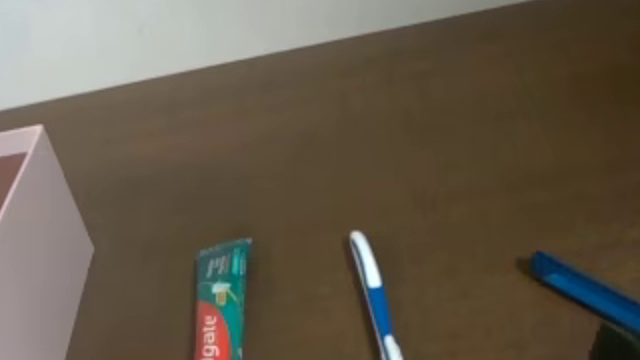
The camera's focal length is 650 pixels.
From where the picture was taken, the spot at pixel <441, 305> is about 33 cm away.
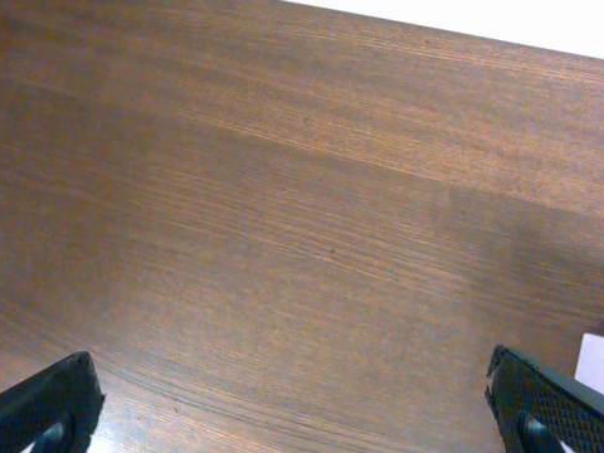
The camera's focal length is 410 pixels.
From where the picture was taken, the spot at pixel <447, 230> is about 38 cm away.
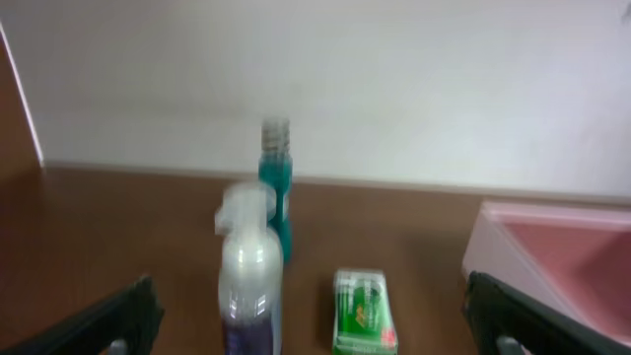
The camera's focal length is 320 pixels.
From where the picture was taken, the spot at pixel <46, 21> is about 56 cm away.
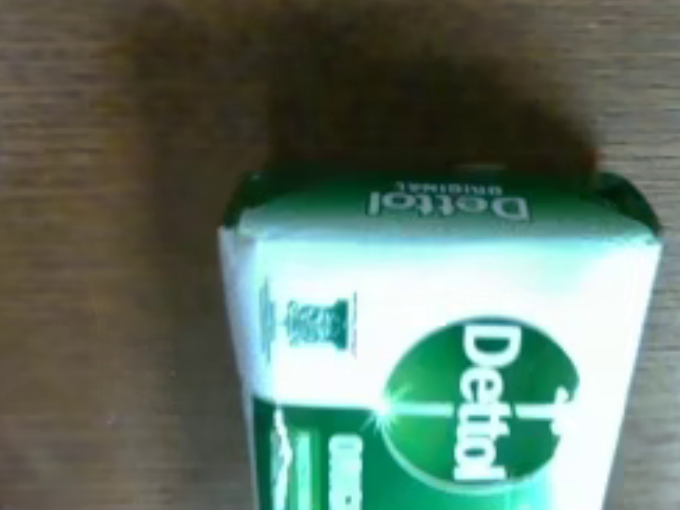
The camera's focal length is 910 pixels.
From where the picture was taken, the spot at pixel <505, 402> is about 12 cm away.
